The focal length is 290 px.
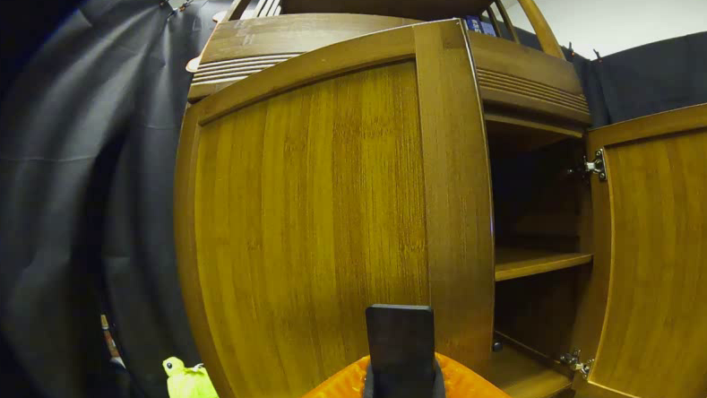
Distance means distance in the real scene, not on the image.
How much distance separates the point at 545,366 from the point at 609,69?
1.47 metres

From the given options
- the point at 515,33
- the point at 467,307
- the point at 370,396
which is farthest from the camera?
the point at 515,33

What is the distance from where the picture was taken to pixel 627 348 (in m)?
0.19

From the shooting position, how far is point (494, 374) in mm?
372

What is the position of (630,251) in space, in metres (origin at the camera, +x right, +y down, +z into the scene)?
(0.349, 0.065, 0.231)

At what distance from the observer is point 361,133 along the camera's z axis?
6.63 inches

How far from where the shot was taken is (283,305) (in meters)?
0.17

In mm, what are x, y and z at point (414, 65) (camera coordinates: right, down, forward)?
(33, -94, 157)

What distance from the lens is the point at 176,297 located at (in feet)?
1.75

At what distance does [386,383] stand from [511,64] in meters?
0.42

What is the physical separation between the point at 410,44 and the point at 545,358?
560mm

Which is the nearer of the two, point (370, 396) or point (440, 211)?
point (370, 396)

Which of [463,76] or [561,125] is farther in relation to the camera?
[561,125]

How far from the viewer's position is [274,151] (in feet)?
0.62

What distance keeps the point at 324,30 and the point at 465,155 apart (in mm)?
270

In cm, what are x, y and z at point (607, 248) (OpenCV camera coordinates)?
(33.6, 6.6, 26.5)

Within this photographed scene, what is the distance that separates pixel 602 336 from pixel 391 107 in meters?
0.43

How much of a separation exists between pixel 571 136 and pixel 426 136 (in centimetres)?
34.2

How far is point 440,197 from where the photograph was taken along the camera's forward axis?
0.14 meters

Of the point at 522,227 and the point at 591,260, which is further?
the point at 522,227

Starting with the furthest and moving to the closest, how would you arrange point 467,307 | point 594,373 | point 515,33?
point 515,33 > point 594,373 > point 467,307

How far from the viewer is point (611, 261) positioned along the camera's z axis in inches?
10.10

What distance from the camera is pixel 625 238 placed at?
241 mm
